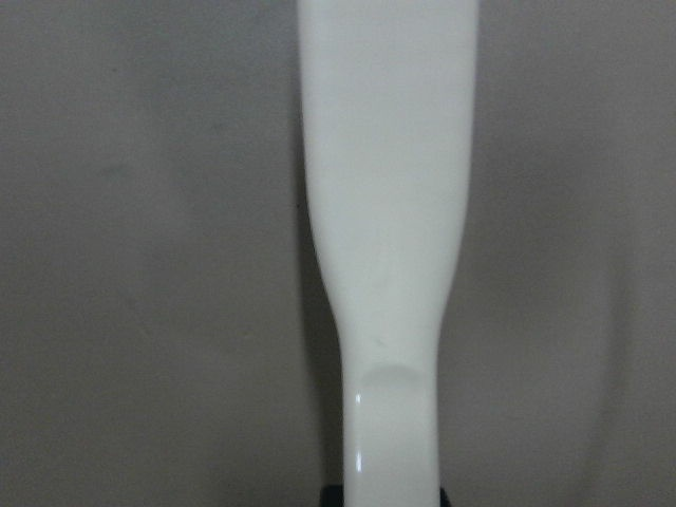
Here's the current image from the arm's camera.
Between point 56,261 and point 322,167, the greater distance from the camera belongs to point 56,261.
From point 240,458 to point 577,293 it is 6.8 inches.
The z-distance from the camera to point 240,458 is 8.9 inches.
